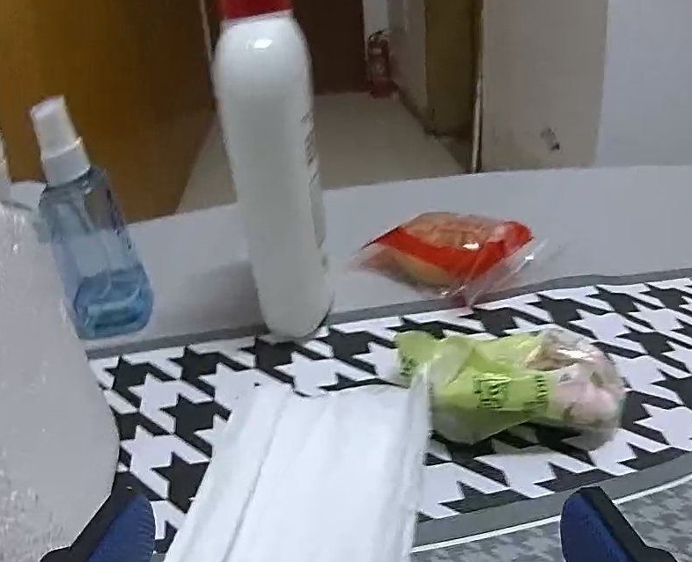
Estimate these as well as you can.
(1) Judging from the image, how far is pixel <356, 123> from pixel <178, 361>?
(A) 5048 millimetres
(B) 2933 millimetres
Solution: (B)
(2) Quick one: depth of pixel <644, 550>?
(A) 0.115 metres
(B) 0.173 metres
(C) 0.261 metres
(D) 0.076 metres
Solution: (D)
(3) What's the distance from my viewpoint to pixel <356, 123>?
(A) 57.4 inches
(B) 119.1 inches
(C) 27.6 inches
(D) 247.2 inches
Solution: (B)
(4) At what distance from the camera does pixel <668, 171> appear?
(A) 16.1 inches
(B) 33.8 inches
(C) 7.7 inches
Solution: (A)
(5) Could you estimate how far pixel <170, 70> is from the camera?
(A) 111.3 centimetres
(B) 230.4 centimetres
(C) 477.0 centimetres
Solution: (B)
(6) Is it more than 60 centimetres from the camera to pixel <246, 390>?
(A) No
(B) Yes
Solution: (A)
